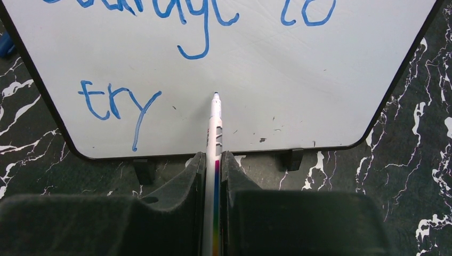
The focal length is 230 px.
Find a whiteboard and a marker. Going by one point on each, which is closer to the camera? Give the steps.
Whiteboard: at (298, 58), depth ≈ 18.3 cm
Marker: at (211, 229), depth ≈ 10.6 cm
Comparison: 10.6 < 18.3
Answer: marker
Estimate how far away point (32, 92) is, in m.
0.254
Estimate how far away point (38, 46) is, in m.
0.157
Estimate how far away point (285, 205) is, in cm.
3.3
